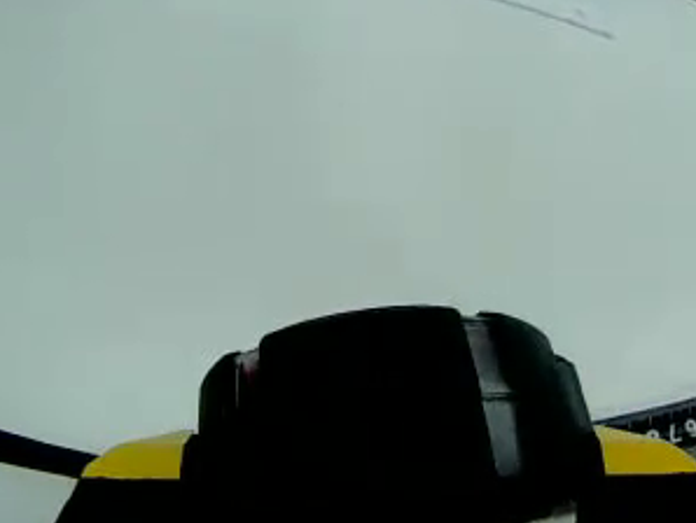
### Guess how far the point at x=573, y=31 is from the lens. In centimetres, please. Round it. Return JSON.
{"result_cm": 39}

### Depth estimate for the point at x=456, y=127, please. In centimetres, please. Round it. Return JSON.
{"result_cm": 26}

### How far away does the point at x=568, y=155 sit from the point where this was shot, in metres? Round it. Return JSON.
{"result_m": 0.27}

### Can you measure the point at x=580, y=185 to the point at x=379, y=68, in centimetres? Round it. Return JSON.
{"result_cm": 14}

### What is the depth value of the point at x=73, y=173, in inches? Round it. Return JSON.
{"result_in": 7}

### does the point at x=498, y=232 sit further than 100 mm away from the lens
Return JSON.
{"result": true}

